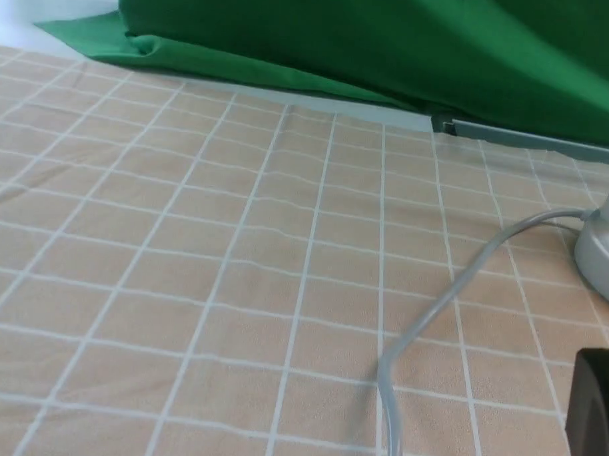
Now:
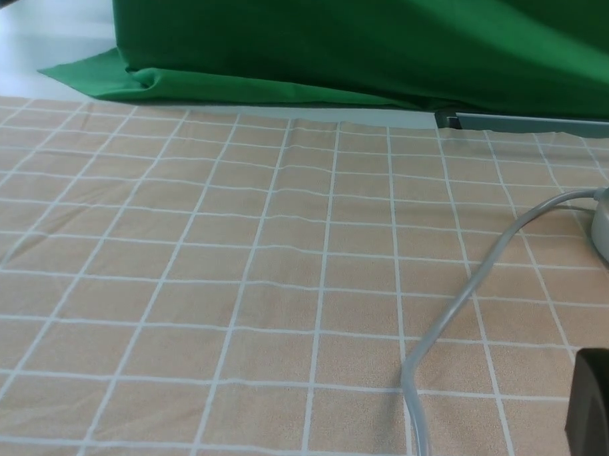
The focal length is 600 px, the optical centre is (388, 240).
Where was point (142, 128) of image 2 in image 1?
[135, 94]
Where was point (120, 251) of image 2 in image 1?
[101, 214]
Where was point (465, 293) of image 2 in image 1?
[447, 296]
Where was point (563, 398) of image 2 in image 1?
[533, 408]
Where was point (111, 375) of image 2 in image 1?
[82, 337]
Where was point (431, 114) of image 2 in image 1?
[428, 118]
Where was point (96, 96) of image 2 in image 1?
[92, 56]
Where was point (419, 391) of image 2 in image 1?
[394, 387]
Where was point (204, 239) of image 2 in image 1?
[190, 212]
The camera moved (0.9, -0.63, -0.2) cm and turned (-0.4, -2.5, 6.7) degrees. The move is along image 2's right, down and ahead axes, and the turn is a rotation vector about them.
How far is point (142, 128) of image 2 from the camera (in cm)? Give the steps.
Match in image 1: (135, 94)
Lens distortion: small
Without the rotation = (135, 94) rotated by (0.4, 2.5, -6.7) degrees = (150, 121)
Disparity in x = 150 − 142 = 8 px, too small to triangulate
Estimated depth ≈ 54.1 cm
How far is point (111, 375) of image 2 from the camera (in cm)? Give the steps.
Match in image 1: (82, 337)
Lens distortion: small
Without the rotation = (82, 337) rotated by (0.4, 2.5, -6.7) degrees = (127, 364)
Disparity in x = 127 − 111 = 16 px
Pixels from centre = 127 − 388 = -261 px
Depth = (focal length × move right − pixels from centre × move ahead) / disparity = (600 × 0.9 − (-261) × (-0.2)) / 16 = (540 − 52.2) / 16 = 487.8 / 16 = 30.5 cm
